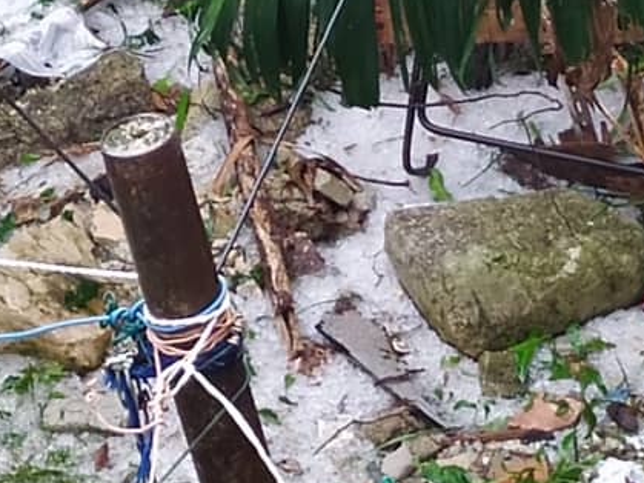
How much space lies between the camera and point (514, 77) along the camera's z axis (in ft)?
16.4

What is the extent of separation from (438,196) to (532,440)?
3.12 feet

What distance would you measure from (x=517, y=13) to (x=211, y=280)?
273 cm

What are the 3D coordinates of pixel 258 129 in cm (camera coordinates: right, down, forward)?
(-19, -34, 475)

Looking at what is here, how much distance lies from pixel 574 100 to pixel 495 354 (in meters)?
0.74

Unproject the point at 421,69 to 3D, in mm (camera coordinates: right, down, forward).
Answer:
(171, -294, 2675)

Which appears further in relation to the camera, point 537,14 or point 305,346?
point 305,346

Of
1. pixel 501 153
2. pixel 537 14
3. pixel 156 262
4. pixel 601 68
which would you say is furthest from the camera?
pixel 501 153

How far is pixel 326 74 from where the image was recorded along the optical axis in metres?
4.63

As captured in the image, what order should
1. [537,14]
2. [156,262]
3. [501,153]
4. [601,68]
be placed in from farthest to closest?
[501,153] → [601,68] → [537,14] → [156,262]

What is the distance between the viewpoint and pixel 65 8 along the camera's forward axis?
5.19m

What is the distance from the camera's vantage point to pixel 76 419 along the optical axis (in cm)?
407

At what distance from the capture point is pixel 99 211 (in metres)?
4.61

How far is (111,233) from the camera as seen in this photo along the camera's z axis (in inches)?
180

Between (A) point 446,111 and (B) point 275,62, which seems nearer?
(B) point 275,62

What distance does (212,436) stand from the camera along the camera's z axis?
2117mm

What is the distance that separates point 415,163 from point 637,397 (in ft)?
3.61

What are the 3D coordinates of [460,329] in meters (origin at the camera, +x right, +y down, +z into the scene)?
(0.37, 0.23, 4.16)

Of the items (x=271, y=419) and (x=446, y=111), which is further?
(x=446, y=111)

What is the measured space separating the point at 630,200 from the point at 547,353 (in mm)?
590

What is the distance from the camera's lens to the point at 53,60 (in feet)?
16.7

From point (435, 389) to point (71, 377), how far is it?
38.5 inches

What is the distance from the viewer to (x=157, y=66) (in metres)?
5.14
